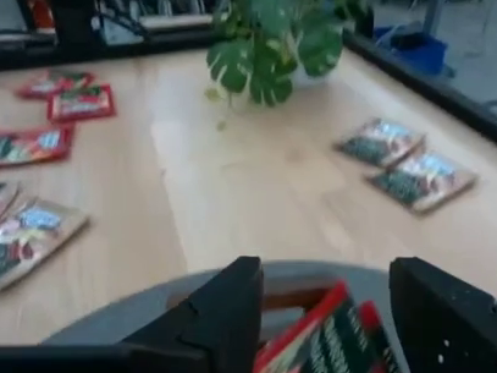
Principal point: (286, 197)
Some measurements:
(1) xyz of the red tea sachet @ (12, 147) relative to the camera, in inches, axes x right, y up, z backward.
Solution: (-9.7, 1.8, -13.8)
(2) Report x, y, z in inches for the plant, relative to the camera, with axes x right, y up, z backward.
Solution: (-0.3, 6.7, -15.3)
